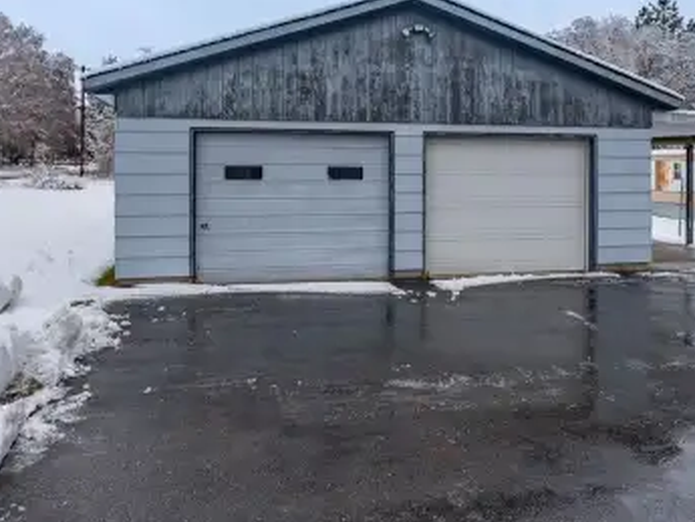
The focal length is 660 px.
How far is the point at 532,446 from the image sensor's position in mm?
3919

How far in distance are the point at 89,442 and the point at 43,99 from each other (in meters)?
48.2

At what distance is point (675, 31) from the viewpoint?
38.7m

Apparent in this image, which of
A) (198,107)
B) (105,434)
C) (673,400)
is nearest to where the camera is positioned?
(105,434)

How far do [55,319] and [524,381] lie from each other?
409 cm

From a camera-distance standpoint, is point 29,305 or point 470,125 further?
point 470,125

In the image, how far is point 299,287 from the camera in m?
8.90

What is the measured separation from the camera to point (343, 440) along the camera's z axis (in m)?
3.97

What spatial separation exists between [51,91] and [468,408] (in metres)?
49.9

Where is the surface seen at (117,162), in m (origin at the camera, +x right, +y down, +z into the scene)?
(-2.99, -1.29, 8.37)

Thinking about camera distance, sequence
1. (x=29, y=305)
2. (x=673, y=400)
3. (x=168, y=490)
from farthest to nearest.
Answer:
(x=29, y=305) > (x=673, y=400) > (x=168, y=490)

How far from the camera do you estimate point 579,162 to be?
1024 cm

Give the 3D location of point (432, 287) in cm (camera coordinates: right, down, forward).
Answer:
(112, 32, 894)

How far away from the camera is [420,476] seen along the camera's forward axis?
3525 mm

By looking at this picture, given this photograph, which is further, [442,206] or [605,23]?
[605,23]

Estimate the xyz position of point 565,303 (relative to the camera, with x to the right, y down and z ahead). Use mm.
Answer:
(2541, 463, 7972)

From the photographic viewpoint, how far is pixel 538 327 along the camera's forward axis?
22.3 feet

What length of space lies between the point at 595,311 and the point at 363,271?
3.24 meters

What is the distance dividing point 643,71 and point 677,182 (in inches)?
397

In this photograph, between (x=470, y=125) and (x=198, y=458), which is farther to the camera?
(x=470, y=125)

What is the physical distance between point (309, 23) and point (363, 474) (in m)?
6.74

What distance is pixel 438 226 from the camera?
9791 millimetres

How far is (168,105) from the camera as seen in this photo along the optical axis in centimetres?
848
